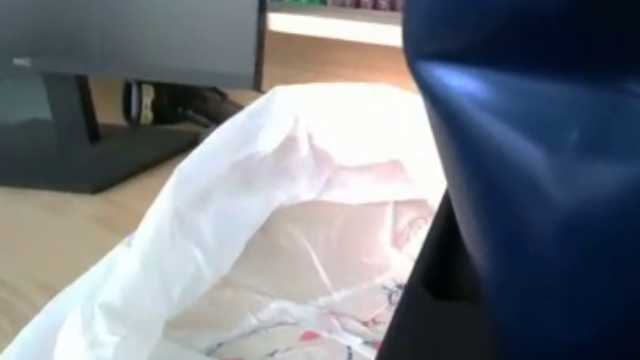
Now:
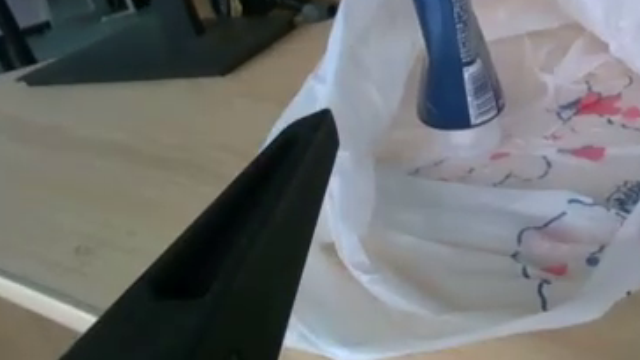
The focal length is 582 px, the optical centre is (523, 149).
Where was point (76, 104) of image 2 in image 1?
out of view
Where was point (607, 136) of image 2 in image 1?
hidden
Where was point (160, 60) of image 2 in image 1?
[37, 167]
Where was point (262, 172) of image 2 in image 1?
on the gripper
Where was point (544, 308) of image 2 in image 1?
out of view
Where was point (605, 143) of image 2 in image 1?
hidden
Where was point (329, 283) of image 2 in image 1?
out of view
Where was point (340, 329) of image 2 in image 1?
out of view
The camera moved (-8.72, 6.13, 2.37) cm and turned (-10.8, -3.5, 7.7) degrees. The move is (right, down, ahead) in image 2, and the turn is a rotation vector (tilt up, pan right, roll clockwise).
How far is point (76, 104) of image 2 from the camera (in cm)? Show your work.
Match in image 1: out of view, so can't triangulate
Depth ≈ 53.4 cm
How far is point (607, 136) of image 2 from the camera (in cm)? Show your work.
Match in image 1: hidden, so can't triangulate
Depth ≈ 39.2 cm
